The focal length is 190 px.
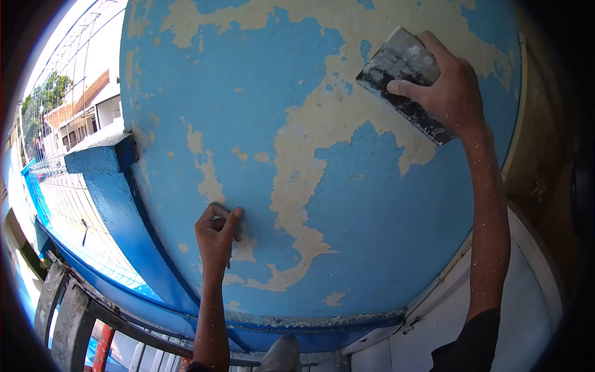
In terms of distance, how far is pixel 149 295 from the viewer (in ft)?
2.141

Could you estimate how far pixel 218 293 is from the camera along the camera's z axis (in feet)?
0.997

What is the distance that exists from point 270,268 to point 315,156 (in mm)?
311

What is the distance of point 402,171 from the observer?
12.02 inches

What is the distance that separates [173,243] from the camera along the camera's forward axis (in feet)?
1.348

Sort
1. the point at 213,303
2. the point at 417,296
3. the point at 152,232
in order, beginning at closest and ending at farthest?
the point at 213,303 → the point at 152,232 → the point at 417,296

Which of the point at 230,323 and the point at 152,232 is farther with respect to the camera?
the point at 230,323

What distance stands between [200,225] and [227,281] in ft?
0.967

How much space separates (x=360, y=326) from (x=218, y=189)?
2.826 ft

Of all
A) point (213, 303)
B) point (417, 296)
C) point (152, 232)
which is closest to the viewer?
point (213, 303)

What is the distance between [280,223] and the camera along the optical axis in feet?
1.209

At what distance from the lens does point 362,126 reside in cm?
26.3

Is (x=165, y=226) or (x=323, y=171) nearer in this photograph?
(x=323, y=171)

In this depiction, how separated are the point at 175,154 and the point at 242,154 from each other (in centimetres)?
12.4

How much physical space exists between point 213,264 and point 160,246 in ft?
0.805

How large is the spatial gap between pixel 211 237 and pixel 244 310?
55.8 cm

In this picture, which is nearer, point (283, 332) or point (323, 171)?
point (323, 171)

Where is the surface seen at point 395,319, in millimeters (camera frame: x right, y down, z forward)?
(516, 642, 716)

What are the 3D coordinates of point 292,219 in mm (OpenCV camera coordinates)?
(-4, 48, 361)

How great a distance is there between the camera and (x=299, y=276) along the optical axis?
0.482 metres

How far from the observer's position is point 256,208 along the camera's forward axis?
348mm

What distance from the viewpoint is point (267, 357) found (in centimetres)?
53.9

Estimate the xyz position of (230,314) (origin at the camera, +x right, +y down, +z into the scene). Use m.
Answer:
(-0.283, 0.525, 0.675)
